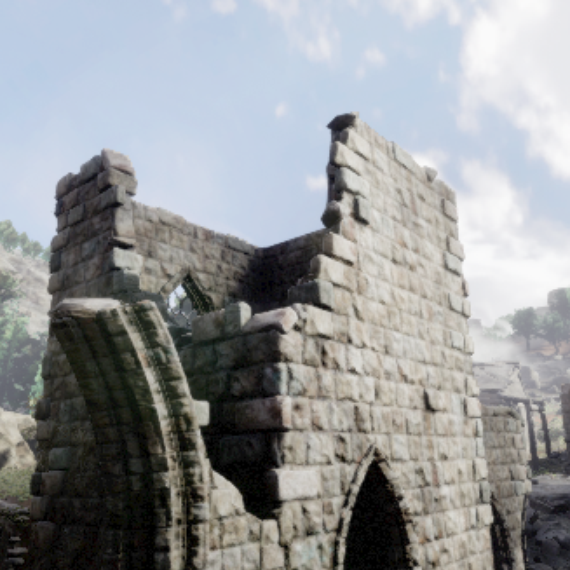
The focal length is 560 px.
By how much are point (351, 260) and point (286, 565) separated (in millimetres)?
4354

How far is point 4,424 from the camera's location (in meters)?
34.2

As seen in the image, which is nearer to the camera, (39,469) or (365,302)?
(365,302)

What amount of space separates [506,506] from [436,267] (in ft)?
23.8

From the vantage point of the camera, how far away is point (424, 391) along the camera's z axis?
942cm

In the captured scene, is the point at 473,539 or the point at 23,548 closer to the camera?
the point at 473,539

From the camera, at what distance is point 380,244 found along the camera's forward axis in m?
9.39

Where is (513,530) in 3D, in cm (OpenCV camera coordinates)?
(596, 642, 1382)

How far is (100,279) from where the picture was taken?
10.1m

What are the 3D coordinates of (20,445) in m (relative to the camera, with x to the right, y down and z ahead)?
(-17.03, 10.52, 36.77)

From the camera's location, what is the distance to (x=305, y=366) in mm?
7186

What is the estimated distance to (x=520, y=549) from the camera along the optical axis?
13905mm

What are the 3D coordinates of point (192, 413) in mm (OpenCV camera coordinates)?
(-877, 1265, 5401)

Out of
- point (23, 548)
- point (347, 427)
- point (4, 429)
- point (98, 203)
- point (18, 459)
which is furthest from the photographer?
point (18, 459)

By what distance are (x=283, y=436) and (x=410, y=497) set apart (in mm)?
3053

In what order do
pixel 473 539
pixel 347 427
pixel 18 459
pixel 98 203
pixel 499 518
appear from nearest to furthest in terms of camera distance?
pixel 347 427, pixel 473 539, pixel 98 203, pixel 499 518, pixel 18 459

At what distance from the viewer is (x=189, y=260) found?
44.6ft

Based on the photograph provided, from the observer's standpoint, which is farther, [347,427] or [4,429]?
[4,429]

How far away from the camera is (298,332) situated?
724cm

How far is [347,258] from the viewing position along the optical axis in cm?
843

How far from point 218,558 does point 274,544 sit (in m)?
0.80

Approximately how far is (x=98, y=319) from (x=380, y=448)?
4727 mm

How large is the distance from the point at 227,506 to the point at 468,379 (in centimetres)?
662
